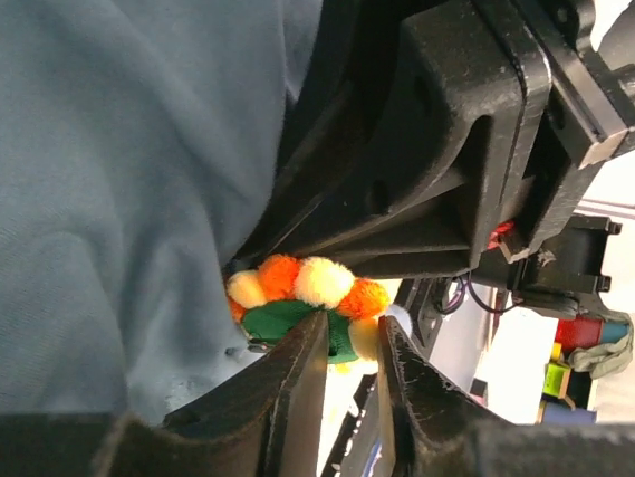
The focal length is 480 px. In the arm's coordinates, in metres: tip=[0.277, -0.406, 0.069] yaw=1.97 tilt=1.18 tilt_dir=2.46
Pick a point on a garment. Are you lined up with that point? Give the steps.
Garment: pixel (99, 83)
Going straight down, the gripper lands at: (352, 320)
Error right in the image ≈ -0.032 m
Error up in the image ≈ 0.070 m
Image right, in the arm's axes = (cos(yaw), sin(yaw)) = (cos(1.97), sin(1.97)) = (-0.389, 0.921)
Image up, in the arm's axes = (-sin(yaw), cos(yaw)) = (-0.921, -0.389)
Move = error right × image right + error up × image up = -0.032 × (-0.389, 0.921) + 0.070 × (-0.921, -0.389) = (-0.052, -0.057) m
Goal = tip + move = (0.277, -0.406) + (-0.052, -0.057) = (0.225, -0.463) m
Distance to move = √((-0.052)² + (-0.057)²) = 0.077 m
Lined up (within 0.02 m)? 0.077 ≥ 0.02, so no
